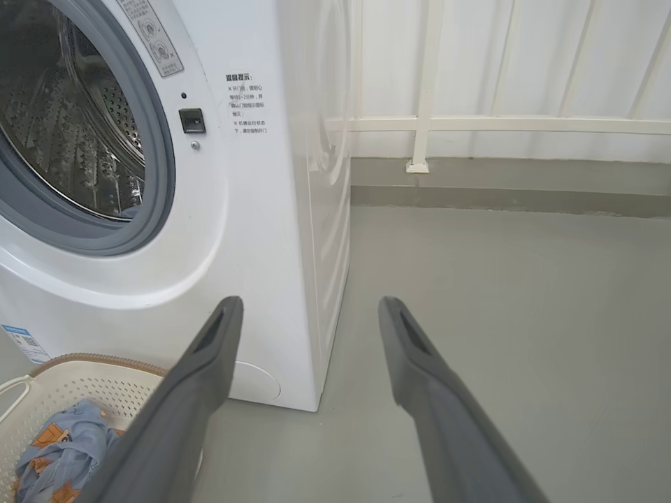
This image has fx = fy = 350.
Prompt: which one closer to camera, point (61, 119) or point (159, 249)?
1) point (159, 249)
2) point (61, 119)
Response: 1) point (159, 249)

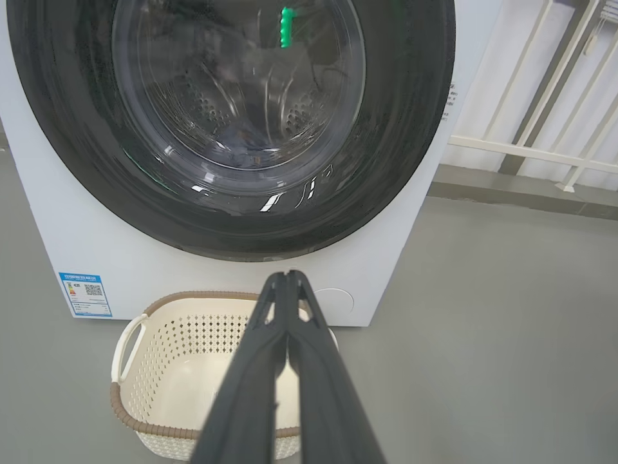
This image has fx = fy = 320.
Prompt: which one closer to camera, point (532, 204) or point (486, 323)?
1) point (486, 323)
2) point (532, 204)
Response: 1) point (486, 323)

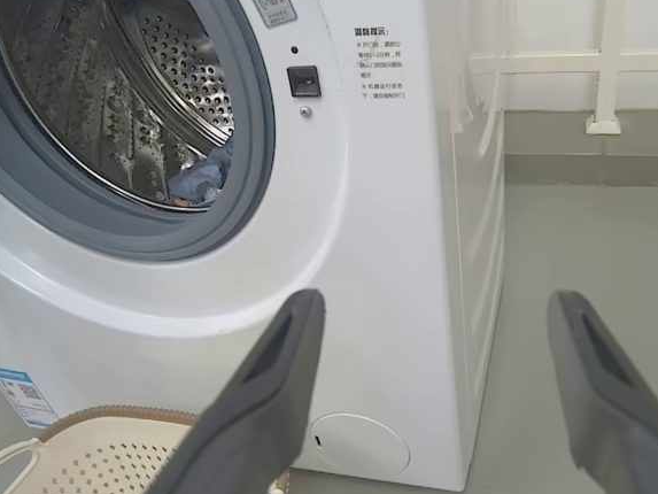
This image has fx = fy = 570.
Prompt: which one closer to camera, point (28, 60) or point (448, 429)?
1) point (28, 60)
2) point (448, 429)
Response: 2) point (448, 429)

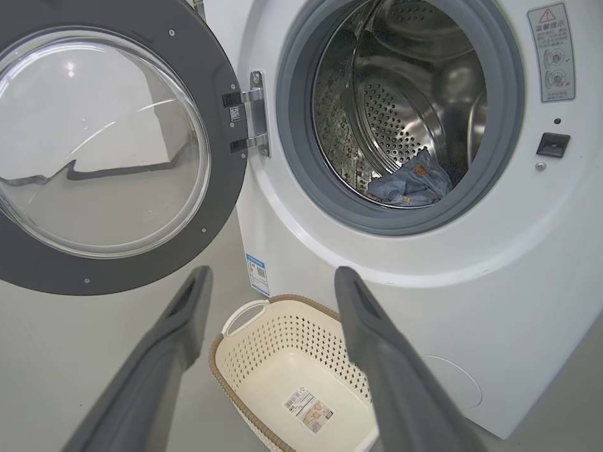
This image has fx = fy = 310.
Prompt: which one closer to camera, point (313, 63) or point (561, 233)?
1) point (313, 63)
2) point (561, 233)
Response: 2) point (561, 233)

